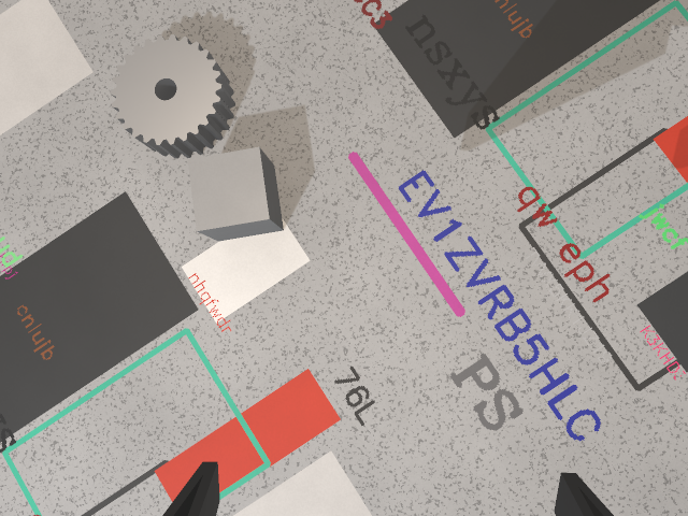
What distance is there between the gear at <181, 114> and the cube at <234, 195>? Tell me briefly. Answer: Between the gear at <181, 114> and the cube at <234, 195>, the distance is 4.5 cm.
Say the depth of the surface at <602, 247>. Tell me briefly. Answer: The range from the camera to the surface at <602, 247> is 25.6 cm.
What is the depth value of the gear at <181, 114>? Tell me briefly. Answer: The gear at <181, 114> sits 25.7 cm from the camera.
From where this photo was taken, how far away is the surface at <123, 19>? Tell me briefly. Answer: The estimated depth of the surface at <123, 19> from the camera is 28.7 cm.
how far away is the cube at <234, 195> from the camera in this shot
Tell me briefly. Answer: In camera coordinates, the cube at <234, 195> has a depth of 24.3 cm.
